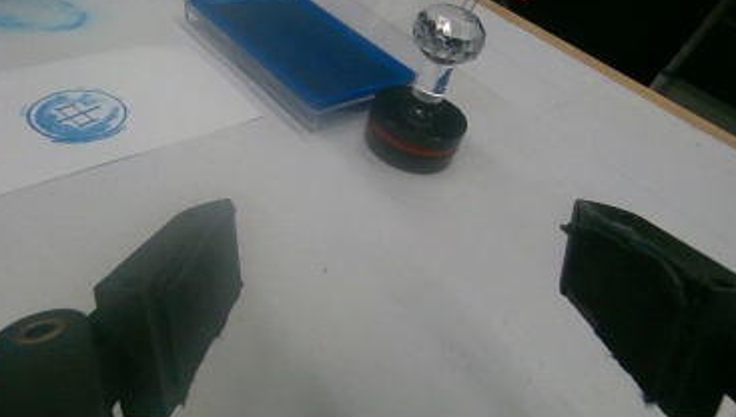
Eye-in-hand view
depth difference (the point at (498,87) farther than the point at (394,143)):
4 inches
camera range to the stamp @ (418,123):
9 inches
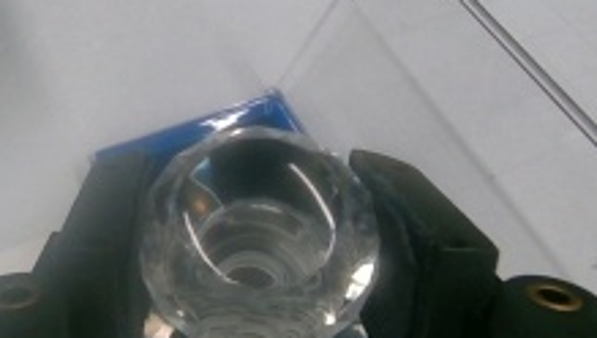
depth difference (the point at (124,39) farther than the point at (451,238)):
8 inches
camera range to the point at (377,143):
11 inches
